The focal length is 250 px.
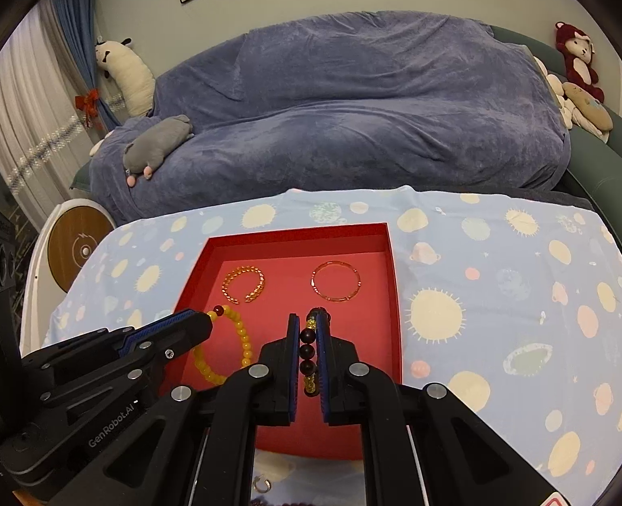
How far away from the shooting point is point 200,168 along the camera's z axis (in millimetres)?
867

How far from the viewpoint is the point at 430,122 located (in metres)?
0.701

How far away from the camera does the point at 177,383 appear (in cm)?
23.0

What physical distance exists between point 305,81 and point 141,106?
118.5 centimetres

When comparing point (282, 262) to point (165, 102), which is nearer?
point (282, 262)

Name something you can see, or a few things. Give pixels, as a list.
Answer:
- dark bead bracelet (308, 350)

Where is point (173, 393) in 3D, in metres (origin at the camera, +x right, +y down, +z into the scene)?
(-0.044, 0.044, 0.062)

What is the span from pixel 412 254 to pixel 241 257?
23.3 cm

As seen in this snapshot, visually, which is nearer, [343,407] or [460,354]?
[343,407]

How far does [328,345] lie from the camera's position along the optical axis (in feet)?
0.310

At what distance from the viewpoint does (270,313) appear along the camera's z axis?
0.284 meters

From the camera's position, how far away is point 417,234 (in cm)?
31.2

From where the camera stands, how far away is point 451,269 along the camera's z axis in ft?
0.878

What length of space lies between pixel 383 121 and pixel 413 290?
69.1cm

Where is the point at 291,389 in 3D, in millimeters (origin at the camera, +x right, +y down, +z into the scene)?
(-6, 45, 74)

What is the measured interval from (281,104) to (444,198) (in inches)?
38.51

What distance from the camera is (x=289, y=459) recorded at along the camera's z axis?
0.548 feet

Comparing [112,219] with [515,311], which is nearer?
[515,311]
